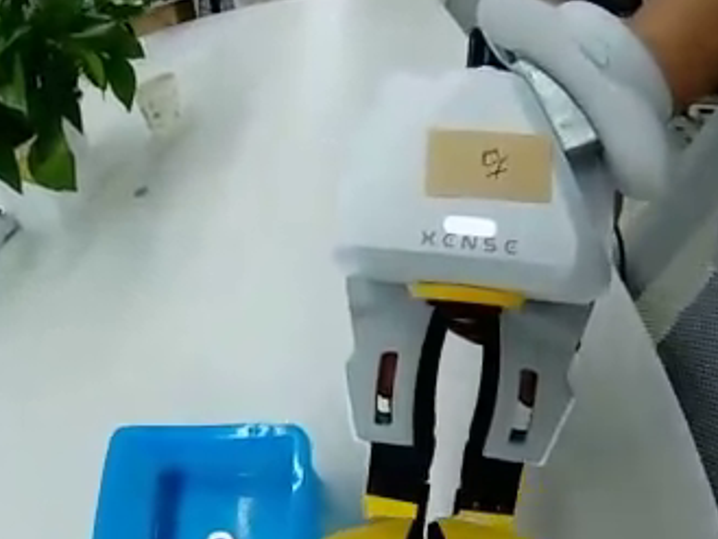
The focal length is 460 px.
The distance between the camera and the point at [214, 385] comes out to 0.309m.
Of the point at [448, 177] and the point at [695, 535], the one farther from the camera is the point at [695, 535].
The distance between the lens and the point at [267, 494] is 0.245m.
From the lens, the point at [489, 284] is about 0.093m away.
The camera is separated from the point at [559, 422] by 0.145m.
